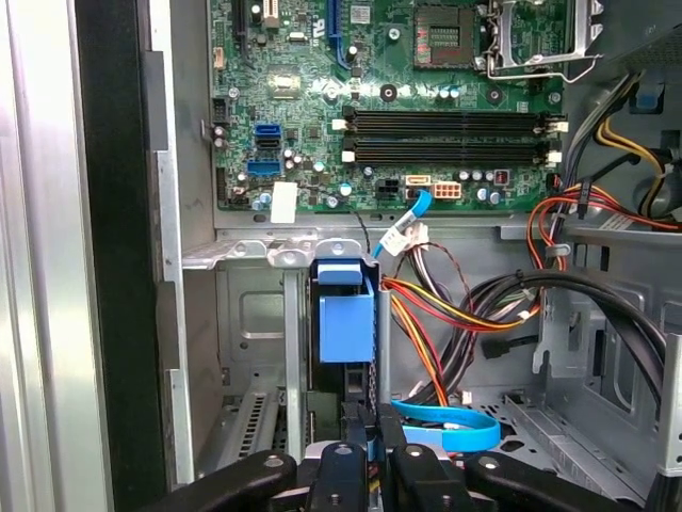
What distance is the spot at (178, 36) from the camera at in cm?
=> Roughly 22.2 cm from the viewpoint.
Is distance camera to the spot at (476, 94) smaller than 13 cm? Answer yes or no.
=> no
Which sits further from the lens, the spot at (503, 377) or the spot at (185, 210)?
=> I think the spot at (503, 377).
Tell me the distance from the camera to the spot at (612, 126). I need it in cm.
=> Around 31.1 cm.
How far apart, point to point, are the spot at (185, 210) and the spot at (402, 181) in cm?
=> Around 14.6 cm, point to point.
